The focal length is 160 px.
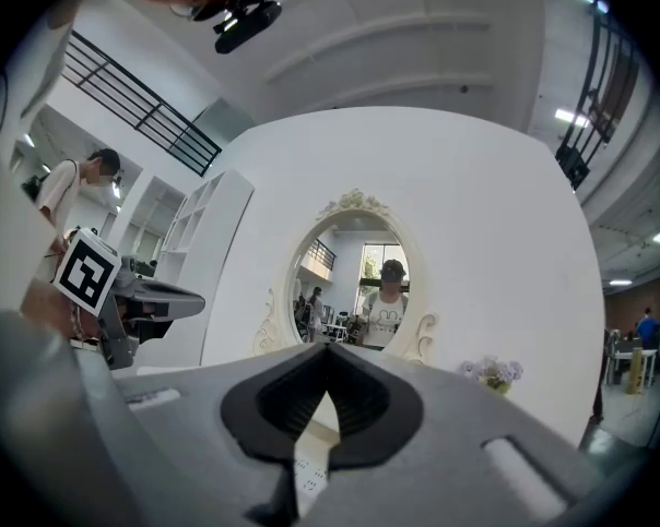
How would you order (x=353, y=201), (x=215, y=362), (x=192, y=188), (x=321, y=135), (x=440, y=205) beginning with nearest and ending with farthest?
(x=440, y=205)
(x=353, y=201)
(x=215, y=362)
(x=321, y=135)
(x=192, y=188)

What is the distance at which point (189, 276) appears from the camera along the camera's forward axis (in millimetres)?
800

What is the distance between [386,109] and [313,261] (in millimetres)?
1160

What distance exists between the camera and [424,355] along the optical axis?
0.389 metres

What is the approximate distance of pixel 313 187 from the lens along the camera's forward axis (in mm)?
838

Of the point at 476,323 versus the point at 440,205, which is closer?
the point at 476,323

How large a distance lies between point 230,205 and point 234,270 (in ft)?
1.565

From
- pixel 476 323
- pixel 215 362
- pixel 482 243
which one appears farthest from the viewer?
pixel 215 362

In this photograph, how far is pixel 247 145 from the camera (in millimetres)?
1869

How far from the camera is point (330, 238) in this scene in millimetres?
707

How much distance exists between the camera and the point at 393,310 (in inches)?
19.52

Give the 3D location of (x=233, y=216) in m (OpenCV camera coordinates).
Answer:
(-0.688, -0.332, 1.050)

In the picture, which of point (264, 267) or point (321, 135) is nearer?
point (264, 267)

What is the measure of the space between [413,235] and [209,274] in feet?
3.723

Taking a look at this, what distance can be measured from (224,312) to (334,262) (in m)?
0.704

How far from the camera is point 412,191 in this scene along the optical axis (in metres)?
0.573

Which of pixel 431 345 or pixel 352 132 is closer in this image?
pixel 431 345

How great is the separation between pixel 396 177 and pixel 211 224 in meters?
1.088

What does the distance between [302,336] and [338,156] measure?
0.941 meters

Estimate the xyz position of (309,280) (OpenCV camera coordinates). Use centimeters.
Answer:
(-8.4, 7.3, 68.0)

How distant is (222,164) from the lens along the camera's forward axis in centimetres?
213.1

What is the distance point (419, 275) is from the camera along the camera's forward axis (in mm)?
463

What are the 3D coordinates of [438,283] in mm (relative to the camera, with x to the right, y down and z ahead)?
(325, 60, 442)
